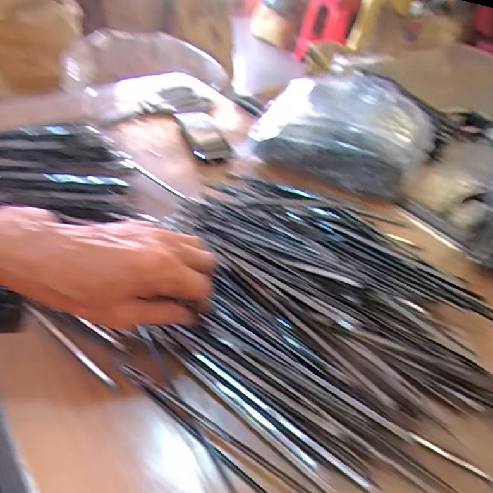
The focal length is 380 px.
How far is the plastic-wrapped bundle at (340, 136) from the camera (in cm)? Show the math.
Edge pixels: (272, 101), (427, 158)
Physical span: about 23.4 cm
Apparent span = sqrt((427 - 272)^2 + (158 - 101)^2) = 165 px
Depth = focal length * physical span / apparent span = 380 * 23.4 / 165 = 53.9 cm
